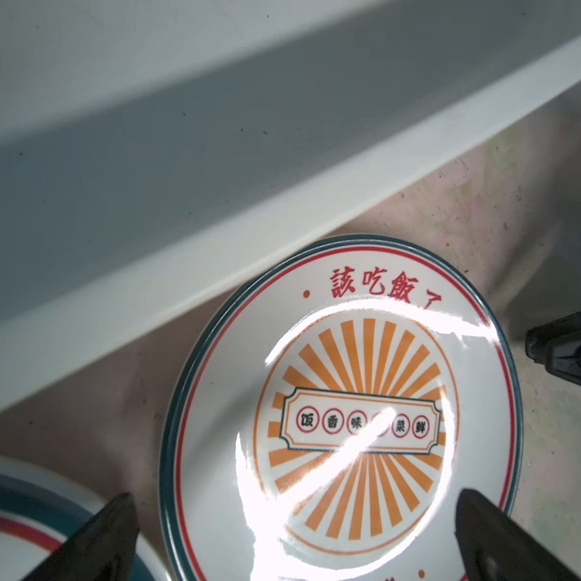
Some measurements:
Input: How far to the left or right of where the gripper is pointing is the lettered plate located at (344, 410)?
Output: right: 25 mm
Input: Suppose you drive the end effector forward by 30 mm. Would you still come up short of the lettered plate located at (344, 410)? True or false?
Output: true
